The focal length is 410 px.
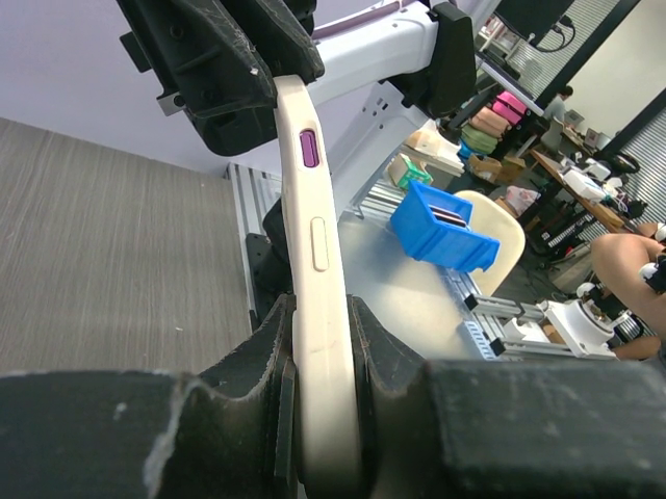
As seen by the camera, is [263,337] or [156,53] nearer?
[263,337]

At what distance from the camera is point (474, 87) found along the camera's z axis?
1.489 feet

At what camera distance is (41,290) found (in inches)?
17.61

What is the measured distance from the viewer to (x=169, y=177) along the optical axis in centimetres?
69.8

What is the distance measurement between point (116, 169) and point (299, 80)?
0.594m

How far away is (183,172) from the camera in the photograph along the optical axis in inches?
28.64

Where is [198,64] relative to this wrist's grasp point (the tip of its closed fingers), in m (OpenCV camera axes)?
(-0.062, -0.108, 0.045)

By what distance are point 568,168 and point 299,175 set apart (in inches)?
124.37

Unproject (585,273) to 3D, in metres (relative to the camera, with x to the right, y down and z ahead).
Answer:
(2.174, 0.192, 3.502)

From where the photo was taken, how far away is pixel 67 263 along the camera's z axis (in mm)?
487

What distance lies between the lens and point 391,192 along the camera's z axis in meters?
1.110

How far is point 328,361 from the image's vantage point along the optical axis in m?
0.085

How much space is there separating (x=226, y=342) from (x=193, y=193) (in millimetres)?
298

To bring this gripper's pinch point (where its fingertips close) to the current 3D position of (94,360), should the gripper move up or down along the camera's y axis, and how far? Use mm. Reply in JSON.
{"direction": "down", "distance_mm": 95}

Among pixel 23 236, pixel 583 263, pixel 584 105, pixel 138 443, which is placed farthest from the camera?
pixel 584 105

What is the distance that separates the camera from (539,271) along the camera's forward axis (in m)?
3.755

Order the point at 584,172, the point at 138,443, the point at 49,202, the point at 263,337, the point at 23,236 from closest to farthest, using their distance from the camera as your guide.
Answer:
the point at 138,443
the point at 263,337
the point at 23,236
the point at 49,202
the point at 584,172

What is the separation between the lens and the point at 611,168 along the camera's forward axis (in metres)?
3.519

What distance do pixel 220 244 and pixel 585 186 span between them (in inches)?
104.39

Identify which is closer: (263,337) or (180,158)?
(263,337)

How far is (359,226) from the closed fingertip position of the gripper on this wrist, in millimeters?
759

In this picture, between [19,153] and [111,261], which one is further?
[19,153]

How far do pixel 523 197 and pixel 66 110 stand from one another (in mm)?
3488

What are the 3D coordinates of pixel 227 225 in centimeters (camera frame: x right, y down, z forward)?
(-17.9, -4.5, 68.5)

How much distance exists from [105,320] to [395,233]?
0.648 metres

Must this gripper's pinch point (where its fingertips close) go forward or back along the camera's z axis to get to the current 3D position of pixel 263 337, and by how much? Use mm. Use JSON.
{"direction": "back", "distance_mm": 50}

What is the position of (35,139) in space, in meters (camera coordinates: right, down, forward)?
(-0.446, -0.168, 0.604)
